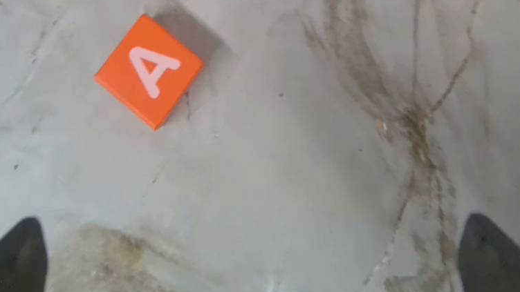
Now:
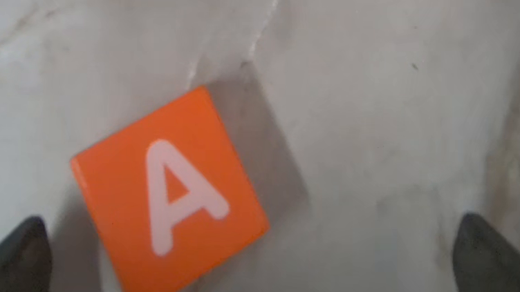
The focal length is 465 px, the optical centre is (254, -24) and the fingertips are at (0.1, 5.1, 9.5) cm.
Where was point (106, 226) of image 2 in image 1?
[123, 97]
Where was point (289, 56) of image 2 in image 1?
out of view
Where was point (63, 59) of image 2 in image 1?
[72, 41]
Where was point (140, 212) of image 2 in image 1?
[137, 83]
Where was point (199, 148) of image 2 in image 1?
[154, 43]
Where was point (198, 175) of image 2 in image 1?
[158, 55]
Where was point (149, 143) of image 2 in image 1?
[129, 51]
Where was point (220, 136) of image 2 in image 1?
[164, 33]
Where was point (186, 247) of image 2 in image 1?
[166, 88]
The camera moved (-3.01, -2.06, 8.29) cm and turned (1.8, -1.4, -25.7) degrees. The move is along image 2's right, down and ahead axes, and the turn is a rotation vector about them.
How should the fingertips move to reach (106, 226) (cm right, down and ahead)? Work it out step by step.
Same point in image 1: (123, 97)
Lens distortion: small
Corrected for the turn = (123, 97) rotated by (-1.8, 1.4, 25.7) degrees = (91, 45)
Disparity in y = 45 - 226 = -181 px
Pixels from centre = 45 - (-24) = 69 px
Depth = (focal length * move down - pixels from centre * move ahead) / disparity = (465 * (-2.06) - 69 * 8.29) / (-181) = (-957.9 - 572.01) / (-181) = -1529.91 / (-181) = 8.5 cm
Right of the camera ≈ -2.7 cm
Down from the camera ≈ 4.2 cm
Offset = (right, down, depth) - fingertips = (-2.7, 4.2, 8.5) - (0.1, 5.1, 9.5) = (-2.8, -0.9, -1.0) cm
Between the fingers? maybe
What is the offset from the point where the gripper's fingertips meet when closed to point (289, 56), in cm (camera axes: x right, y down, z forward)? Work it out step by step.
Same point in image 1: out of view, so can't triangulate
Depth by eye ≈ 11.2 cm
Right of the camera = (x - centre x) * depth / focal length = (289 - 254) * 11.2 / 465 = 0.8 cm
Down from the camera = (y - centre y) * depth / focal length = (56 - (-24)) * 11.2 / 465 = 1.9 cm
Offset = (right, down, depth) - fingertips = (0.8, 1.9, 11.2) - (0.1, 5.1, 9.5) = (0.7, -3.2, 1.7) cm
Between the fingers? no
